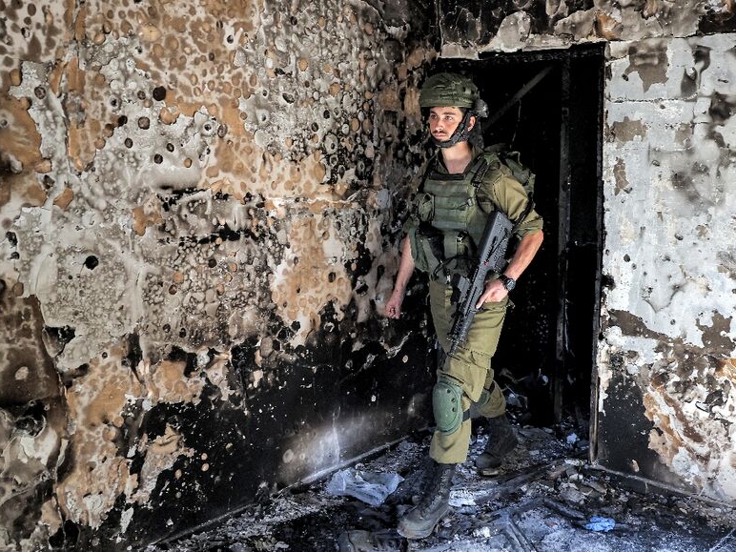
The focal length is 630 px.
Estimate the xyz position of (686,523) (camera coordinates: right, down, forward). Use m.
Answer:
(1.27, 0.99, 2.51)

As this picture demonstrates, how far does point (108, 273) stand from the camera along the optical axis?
2.05 m

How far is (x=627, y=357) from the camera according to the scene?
276 cm

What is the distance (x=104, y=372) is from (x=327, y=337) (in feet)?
3.32

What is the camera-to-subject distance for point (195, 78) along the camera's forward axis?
2.18 meters

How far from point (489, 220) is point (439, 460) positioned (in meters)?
1.00

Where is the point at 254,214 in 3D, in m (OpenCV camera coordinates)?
(-0.44, -0.24, 2.42)

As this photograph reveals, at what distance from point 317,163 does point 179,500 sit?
143 centimetres

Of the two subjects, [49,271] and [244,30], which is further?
[244,30]

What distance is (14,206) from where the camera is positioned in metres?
1.82

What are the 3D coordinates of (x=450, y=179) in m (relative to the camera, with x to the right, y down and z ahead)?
(0.34, -0.40, 2.59)

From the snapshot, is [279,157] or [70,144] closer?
[70,144]

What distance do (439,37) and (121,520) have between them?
253cm

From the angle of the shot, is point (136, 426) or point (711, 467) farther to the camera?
point (711, 467)

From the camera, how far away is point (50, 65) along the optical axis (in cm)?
184

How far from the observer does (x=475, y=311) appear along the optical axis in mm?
2557

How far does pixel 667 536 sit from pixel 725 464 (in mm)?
414

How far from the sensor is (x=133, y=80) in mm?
2024

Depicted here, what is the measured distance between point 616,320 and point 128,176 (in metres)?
2.08

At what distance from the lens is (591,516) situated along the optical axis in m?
2.58

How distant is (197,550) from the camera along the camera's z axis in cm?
230
